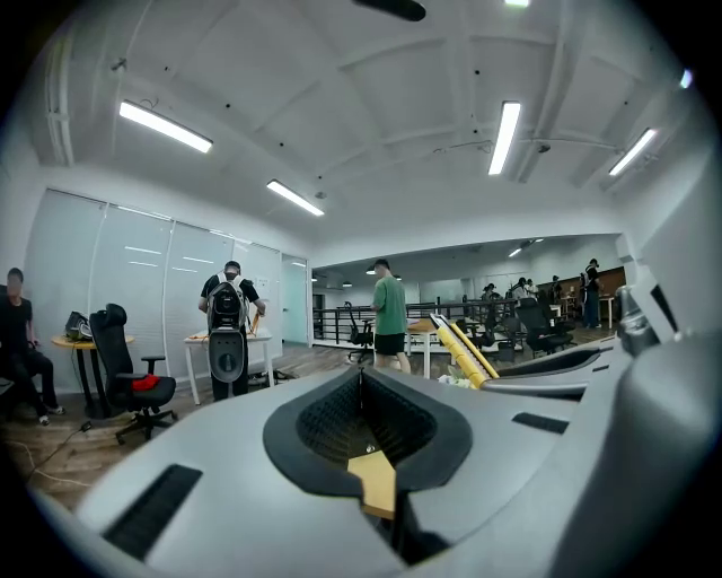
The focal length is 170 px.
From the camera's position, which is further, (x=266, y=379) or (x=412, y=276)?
(x=412, y=276)

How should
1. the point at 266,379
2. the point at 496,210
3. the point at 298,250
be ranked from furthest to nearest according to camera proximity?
the point at 298,250 > the point at 496,210 > the point at 266,379

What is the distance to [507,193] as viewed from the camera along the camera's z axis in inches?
113.49

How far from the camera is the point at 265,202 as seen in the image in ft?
11.614

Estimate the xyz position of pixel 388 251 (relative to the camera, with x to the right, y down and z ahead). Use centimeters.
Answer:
(67.4, -85.6, 400.7)

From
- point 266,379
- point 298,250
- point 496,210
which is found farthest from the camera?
point 298,250

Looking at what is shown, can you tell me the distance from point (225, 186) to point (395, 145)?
11.374 ft

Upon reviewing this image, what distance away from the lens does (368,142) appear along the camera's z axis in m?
2.611

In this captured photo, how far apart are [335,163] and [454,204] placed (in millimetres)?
2756

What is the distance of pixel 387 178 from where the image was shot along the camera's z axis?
349.7 cm

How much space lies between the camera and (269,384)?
2.064 meters

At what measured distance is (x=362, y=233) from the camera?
169.70 inches

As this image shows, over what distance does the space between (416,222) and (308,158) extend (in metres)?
2.730

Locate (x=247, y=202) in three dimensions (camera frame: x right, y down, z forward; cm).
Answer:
(-248.5, -185.6, 313.3)

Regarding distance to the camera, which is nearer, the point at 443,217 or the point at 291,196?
the point at 291,196

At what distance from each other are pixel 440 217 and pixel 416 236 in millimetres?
707

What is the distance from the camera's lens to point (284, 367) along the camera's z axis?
286.1 centimetres

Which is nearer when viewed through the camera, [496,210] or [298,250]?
[496,210]

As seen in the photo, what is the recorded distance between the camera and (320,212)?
3.238 m

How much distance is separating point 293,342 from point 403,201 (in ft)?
16.317

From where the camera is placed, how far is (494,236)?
3.025 metres

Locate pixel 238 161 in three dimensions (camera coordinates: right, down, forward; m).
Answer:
(-2.286, -2.345, 2.363)

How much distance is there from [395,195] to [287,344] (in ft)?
16.937
